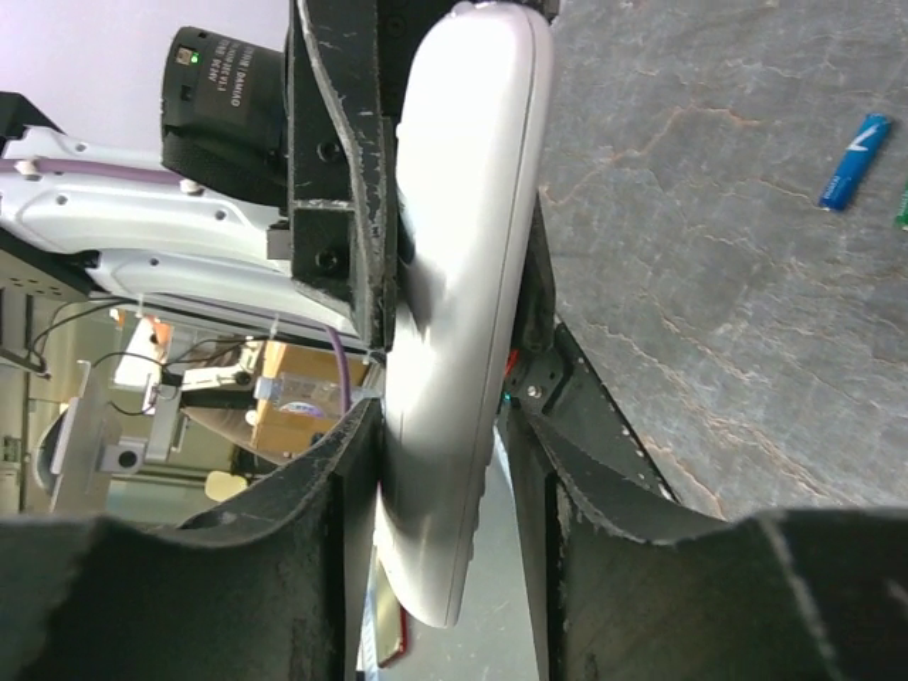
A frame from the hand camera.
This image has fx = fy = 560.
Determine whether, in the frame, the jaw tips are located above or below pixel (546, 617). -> Above
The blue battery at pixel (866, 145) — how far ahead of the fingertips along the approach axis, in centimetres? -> Approx. 13.8cm
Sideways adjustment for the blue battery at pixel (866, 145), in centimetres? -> Right: 18.8cm
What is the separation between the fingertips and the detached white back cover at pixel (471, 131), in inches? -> Approx. 3.3in
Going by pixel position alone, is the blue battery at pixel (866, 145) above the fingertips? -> Yes
